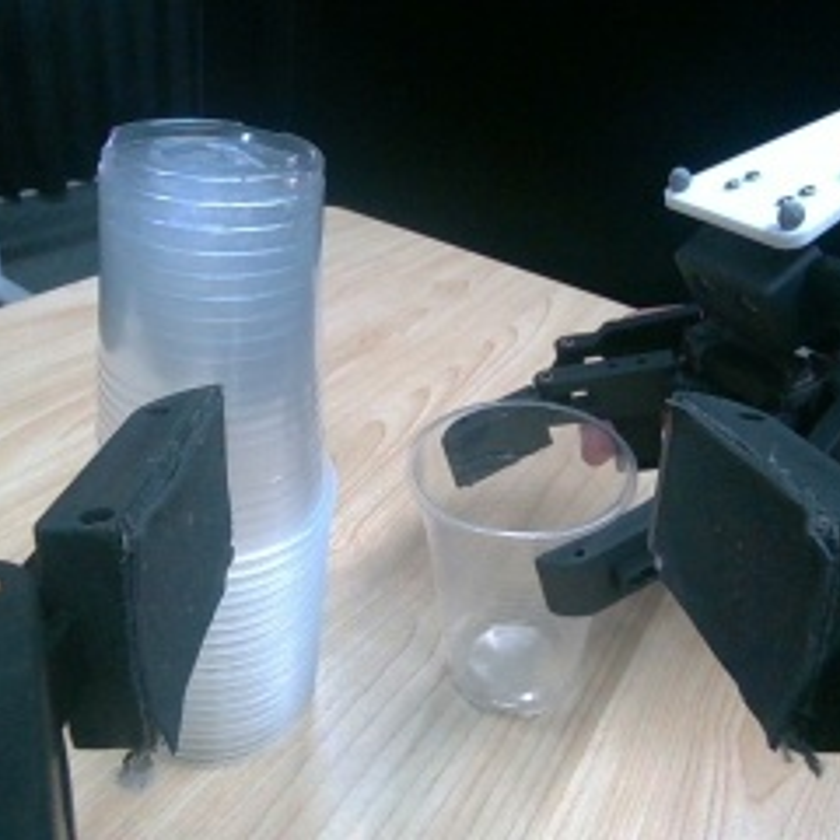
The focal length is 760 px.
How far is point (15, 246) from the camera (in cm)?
199.6
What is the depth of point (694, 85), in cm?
87.6
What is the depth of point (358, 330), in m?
0.508
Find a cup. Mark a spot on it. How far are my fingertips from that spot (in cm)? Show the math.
Where the fingertips would meet: pixel (439, 471), depth ≈ 11.4 cm
Cup: pixel (519, 463), depth ≈ 27.1 cm
Forward = object depth - fingertip depth = 27.1 - 11.4 = 15.7 cm
Right of the fingertips ≈ 4.2 cm
Down from the fingertips ≈ 0.8 cm
Distance = √(forward² + right² + down²) = √(15.7² + 4.2² + 0.8²) = 16.3 cm
